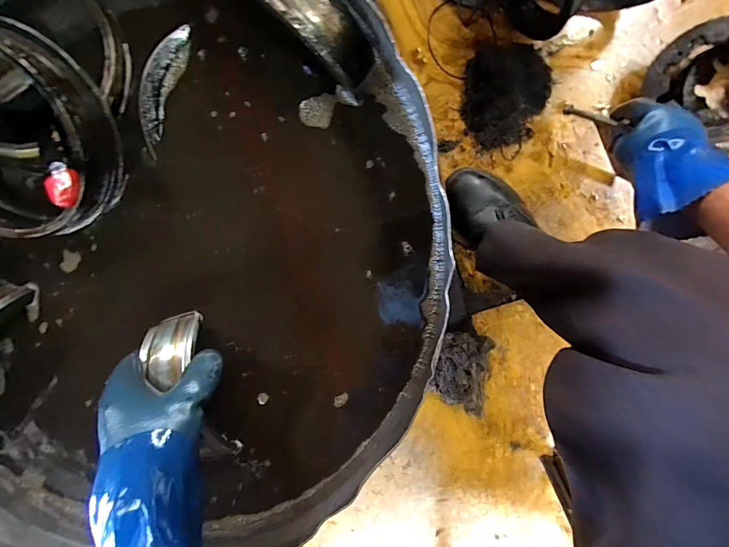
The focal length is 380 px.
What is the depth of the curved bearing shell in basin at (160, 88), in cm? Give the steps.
Opposite edges: (188, 24), (146, 151)
Real span ~ 12.1 cm
Apparent span = sqrt((188 - 146)**2 + (151 - 24)**2) = 134 px
Distance from the camera = focal length * real span / apparent span = 380 * 12.1 / 134 = 34.3 cm
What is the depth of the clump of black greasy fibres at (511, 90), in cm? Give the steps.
Opposite edges: (489, 42), (489, 151)
Real span ~ 18.3 cm
Apparent span = 151 - 42 = 109 px
Distance from the camera = focal length * real span / apparent span = 380 * 18.3 / 109 = 63.8 cm
